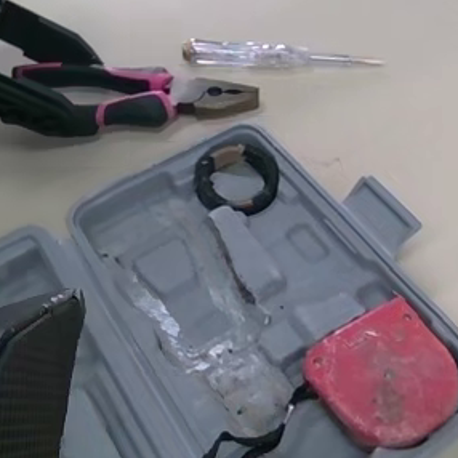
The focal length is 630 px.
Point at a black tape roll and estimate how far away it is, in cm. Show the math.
Position in the image: (234, 154)
Edges: (196, 171), (278, 184)
Apparent size = sqrt((278 - 196)^2 + (184 - 171)^2) = 83 px
Physical size: about 4.4 cm
Depth = focal length * physical size / apparent size = 630 * 4.4 / 83 = 33.4 cm
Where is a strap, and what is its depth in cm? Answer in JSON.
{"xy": [258, 444], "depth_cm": 24.7}
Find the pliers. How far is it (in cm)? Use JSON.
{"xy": [156, 98], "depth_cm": 36.8}
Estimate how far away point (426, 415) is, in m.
0.248
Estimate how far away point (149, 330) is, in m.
0.284
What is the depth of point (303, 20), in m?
0.417
